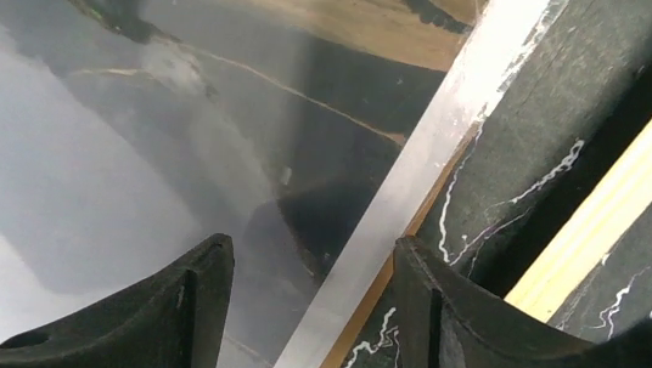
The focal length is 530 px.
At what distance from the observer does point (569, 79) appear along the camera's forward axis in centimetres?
14.7

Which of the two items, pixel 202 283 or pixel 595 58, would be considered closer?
pixel 202 283

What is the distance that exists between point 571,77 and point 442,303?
8.9cm

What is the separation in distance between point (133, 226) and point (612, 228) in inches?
5.83

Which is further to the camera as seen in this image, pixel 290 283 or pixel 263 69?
pixel 290 283

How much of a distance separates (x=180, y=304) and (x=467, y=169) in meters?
0.10

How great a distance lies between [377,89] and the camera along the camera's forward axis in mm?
154

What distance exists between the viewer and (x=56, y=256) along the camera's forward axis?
7.36 inches

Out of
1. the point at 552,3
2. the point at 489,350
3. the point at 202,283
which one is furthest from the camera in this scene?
the point at 552,3

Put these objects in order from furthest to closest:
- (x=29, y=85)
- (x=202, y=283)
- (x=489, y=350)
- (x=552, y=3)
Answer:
(x=29, y=85) > (x=552, y=3) > (x=202, y=283) > (x=489, y=350)

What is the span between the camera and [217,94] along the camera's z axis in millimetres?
161

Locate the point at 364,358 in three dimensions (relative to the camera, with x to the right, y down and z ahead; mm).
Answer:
(14, 62, 187)

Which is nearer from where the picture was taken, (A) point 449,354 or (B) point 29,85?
(A) point 449,354

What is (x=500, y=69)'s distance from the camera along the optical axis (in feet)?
0.49

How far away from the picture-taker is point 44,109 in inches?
6.72

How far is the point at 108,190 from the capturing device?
0.578 ft

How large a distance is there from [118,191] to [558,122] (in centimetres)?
14.0

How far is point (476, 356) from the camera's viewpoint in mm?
66

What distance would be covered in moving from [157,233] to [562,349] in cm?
14.1

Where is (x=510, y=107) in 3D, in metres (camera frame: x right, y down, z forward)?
(0.053, -0.022, 0.151)

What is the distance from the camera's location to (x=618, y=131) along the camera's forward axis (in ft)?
0.49

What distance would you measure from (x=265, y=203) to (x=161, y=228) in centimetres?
3.8

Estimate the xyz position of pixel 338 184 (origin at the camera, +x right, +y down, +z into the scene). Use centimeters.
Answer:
(0.4, 0.0, 16.5)
